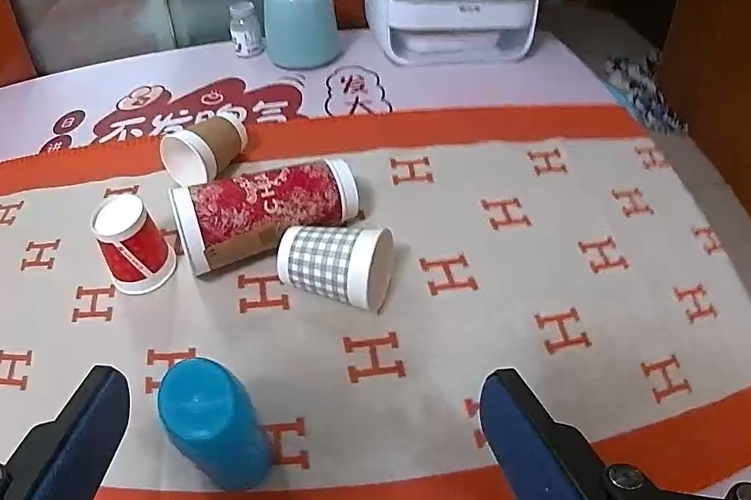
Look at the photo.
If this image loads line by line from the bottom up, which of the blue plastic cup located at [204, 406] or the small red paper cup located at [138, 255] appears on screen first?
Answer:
the blue plastic cup
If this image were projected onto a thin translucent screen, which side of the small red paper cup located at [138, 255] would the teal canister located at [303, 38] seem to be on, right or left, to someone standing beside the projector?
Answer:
right
